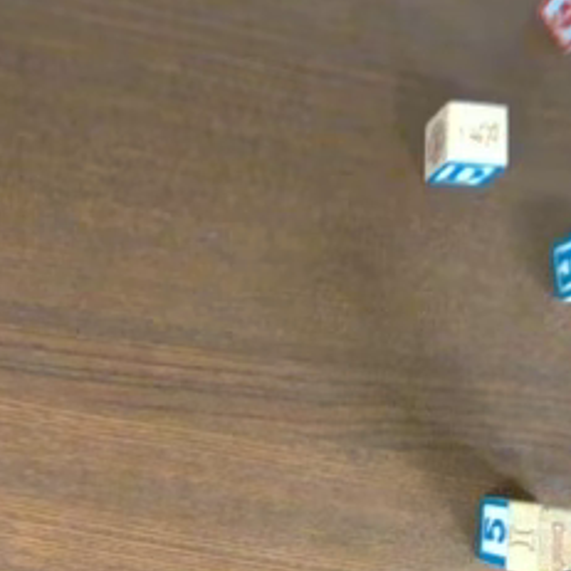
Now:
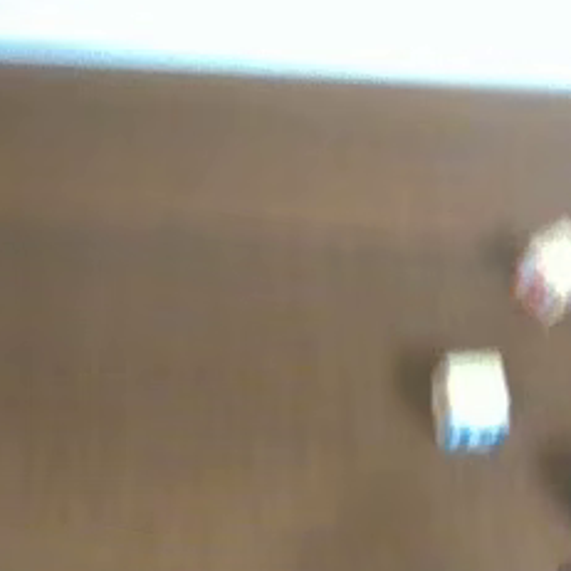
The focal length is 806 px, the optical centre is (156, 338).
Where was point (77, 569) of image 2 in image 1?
[31, 286]
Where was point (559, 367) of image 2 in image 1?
[567, 119]
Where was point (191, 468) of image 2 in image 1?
[159, 190]
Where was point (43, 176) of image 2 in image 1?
out of view
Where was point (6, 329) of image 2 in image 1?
out of view
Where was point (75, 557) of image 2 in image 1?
[29, 273]
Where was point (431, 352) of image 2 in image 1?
[434, 87]
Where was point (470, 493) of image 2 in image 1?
[446, 244]
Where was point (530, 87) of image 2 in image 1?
out of view
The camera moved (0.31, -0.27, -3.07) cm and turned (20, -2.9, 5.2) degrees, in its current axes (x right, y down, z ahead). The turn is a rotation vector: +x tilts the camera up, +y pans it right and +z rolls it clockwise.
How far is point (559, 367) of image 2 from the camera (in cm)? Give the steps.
Match in image 1: (567, 119)
Lens distortion: small
Without the rotation = (567, 119) rotated by (-20, 2.9, -5.2) degrees = (593, 366)
Disparity in x = 593 - 559 = 34 px
Pixels from centre = 593 - 156 = 437 px
Depth = (focal length · move right - pixels from centre · move ahead) / disparity = (806 · 0.31 - 437 · (-3.07)) / 34 = (249.86 - (-1341.59)) / 34 = 1591.45 / 34 = 46.8 cm
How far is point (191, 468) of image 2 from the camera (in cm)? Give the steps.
Match in image 1: (159, 190)
Lens distortion: small
Without the rotation = (159, 190) rotated by (-20, 2.9, -5.2) degrees = (200, 472)
Disparity in x = 200 - 191 = 9 px, too small to triangulate
Estimated depth ≈ 43.5 cm
